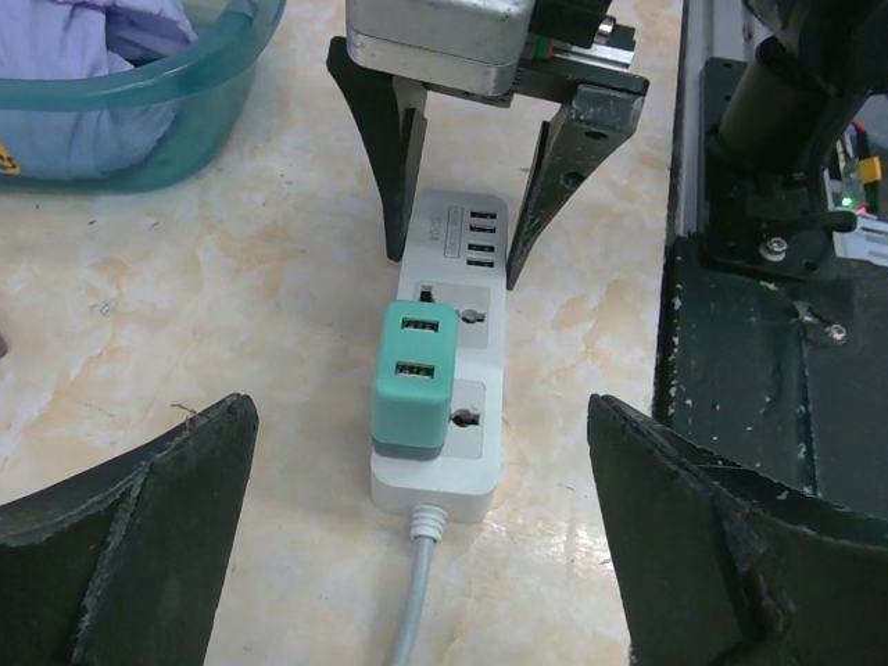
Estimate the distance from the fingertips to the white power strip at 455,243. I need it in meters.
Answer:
around 0.151 m
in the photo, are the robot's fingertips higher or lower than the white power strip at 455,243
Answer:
lower
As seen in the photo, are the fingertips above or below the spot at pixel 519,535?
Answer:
above
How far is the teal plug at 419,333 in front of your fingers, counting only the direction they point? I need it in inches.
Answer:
around 1.9 in
